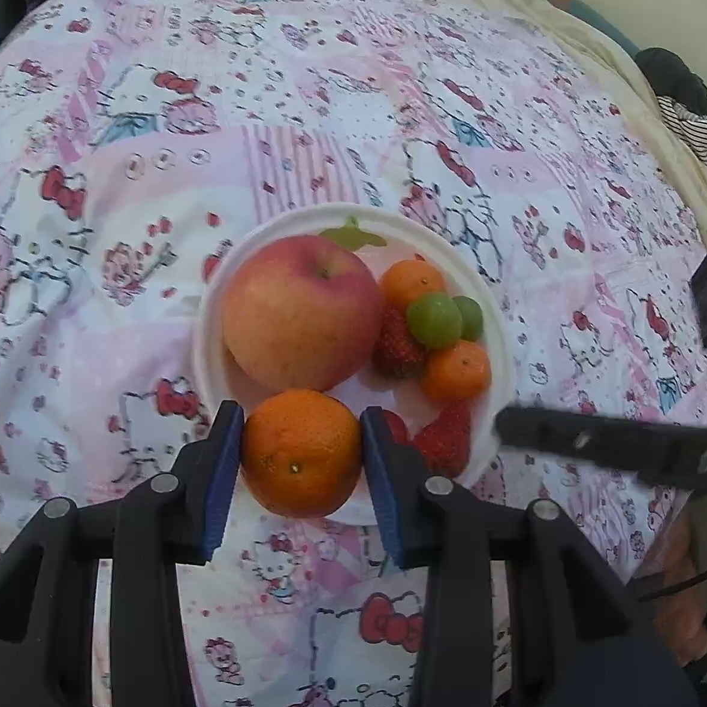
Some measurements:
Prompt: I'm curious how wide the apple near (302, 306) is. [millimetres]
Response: 76 mm

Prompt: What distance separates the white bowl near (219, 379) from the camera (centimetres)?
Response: 18.4 cm

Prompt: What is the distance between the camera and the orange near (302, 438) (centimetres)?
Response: 10.5 cm

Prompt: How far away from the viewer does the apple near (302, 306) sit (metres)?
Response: 0.152 m

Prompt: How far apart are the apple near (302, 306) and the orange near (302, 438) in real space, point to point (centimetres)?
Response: 6.2 cm

